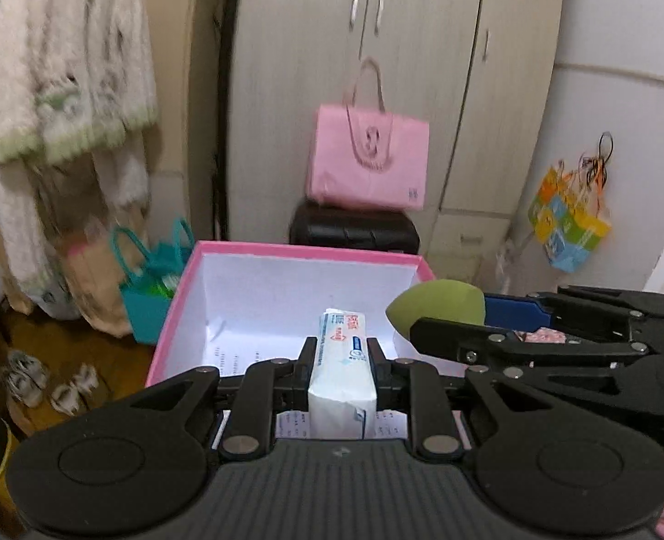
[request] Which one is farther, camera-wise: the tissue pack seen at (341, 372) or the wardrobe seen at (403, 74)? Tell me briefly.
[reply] Looks like the wardrobe.
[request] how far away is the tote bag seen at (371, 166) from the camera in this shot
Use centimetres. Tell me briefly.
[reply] I'd estimate 88.1 cm.
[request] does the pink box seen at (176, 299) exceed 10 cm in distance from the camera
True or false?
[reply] True
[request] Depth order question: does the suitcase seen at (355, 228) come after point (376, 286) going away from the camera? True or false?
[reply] True
